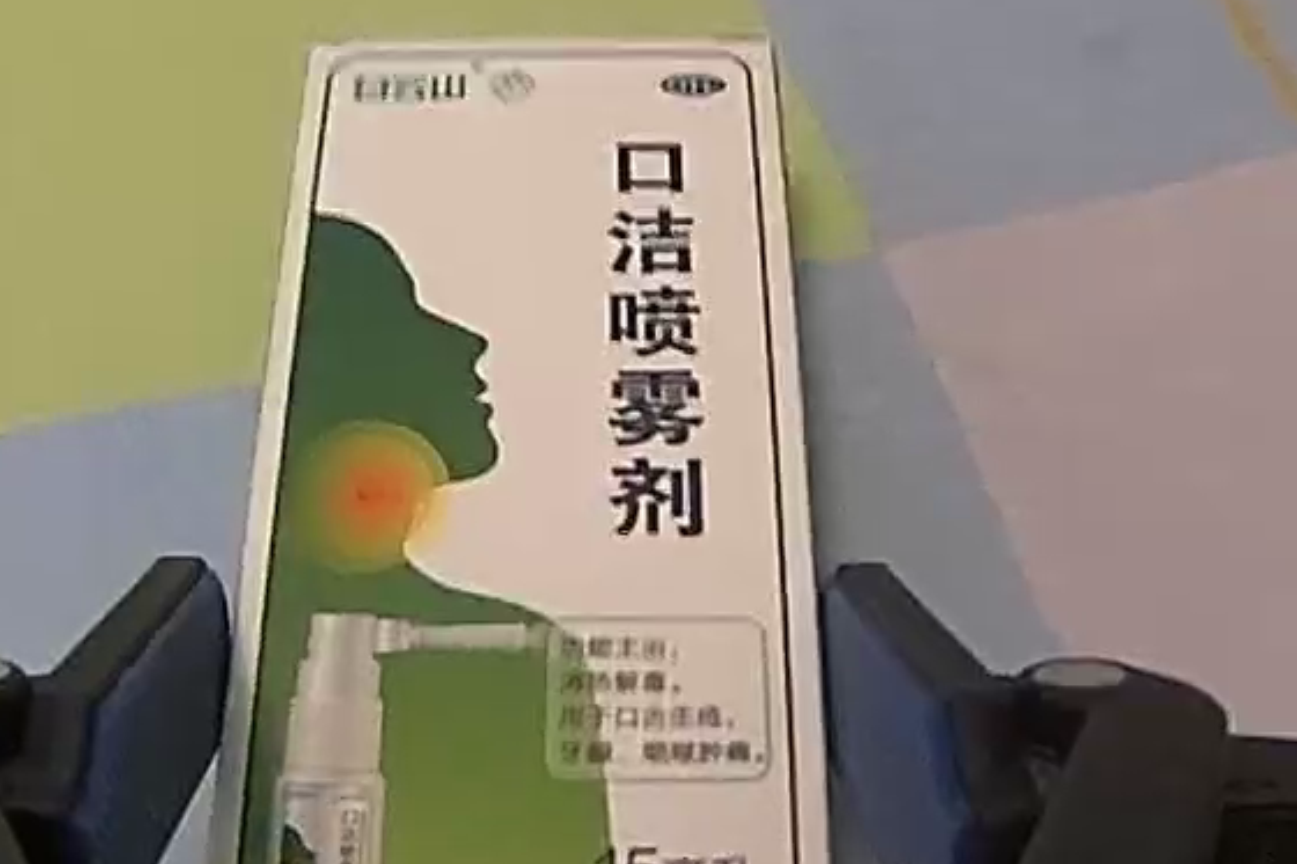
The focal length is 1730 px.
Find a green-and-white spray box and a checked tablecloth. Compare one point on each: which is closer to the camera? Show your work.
Green-and-white spray box: at (531, 529), depth ≈ 15.6 cm
Checked tablecloth: at (10, 1), depth ≈ 25.9 cm
Comparison: 15.6 < 25.9
Closer to the camera: green-and-white spray box
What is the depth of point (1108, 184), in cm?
22.7
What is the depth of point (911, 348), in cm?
21.2
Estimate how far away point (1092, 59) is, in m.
0.241
